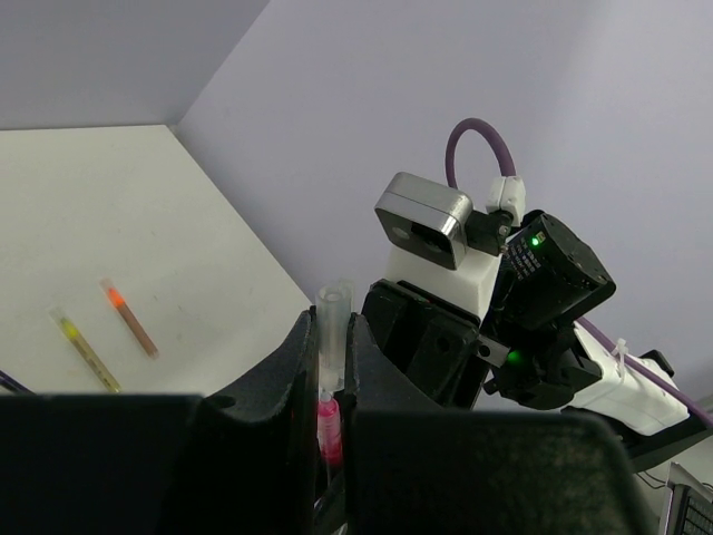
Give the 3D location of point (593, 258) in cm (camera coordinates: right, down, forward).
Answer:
(14.9, -0.8, 27.1)

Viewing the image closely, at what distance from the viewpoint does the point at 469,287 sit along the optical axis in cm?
21.9

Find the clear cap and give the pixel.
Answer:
[331,319]

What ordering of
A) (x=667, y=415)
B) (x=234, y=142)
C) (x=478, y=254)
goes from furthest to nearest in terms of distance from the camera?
1. (x=234, y=142)
2. (x=667, y=415)
3. (x=478, y=254)

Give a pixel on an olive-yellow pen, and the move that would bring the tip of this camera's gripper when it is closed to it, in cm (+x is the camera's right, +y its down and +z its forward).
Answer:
[84, 347], offset (-30.1, 6.9, 34.0)

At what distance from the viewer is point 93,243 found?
578mm

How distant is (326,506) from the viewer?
0.193 metres

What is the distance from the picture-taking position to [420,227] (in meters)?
0.200

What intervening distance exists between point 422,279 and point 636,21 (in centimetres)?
62.1

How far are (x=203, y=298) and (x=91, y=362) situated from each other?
0.663 feet

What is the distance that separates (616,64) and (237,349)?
2.289 ft

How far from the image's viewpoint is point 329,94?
76.8 centimetres

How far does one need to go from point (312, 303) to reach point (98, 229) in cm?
41.2

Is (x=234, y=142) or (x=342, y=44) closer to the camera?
(x=342, y=44)

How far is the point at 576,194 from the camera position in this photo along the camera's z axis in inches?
27.47

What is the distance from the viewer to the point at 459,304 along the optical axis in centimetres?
22.5

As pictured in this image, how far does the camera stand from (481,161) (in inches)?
28.59

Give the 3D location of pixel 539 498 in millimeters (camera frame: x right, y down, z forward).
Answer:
(13, 16, 30)

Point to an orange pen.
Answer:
(132, 319)
